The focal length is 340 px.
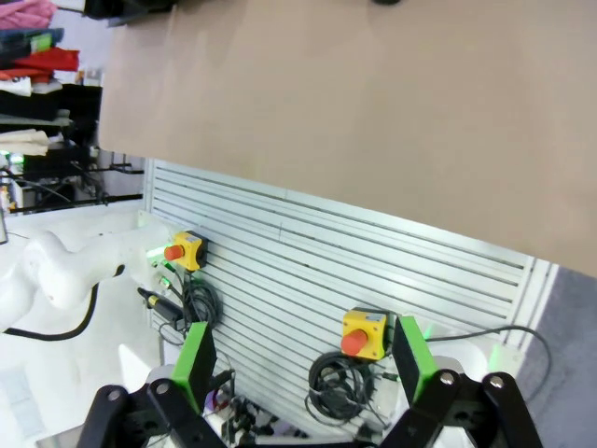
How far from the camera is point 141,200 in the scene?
1210 millimetres

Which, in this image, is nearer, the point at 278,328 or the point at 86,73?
the point at 278,328

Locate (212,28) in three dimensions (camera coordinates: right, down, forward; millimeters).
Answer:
(-167, -389, 560)

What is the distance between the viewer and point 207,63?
577mm

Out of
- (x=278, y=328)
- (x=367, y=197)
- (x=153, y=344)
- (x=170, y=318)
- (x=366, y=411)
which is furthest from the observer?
(x=153, y=344)

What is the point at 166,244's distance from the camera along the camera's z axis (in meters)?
0.89

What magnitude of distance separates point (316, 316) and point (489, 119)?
1.666ft

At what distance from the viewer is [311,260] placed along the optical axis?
2.245ft

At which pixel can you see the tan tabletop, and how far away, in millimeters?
[374, 103], 426 millimeters

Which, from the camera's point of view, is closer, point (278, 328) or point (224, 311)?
point (278, 328)

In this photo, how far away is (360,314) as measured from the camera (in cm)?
60.0

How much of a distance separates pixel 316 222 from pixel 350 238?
0.252 feet

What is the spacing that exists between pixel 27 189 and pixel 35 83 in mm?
1814

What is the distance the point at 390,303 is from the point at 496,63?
44.0 centimetres

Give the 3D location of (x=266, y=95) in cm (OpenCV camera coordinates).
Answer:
(-5.2, -21.7, 51.7)

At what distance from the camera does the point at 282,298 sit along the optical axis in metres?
0.74

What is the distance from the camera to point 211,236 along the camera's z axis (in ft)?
2.74

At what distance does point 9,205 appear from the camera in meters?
2.30
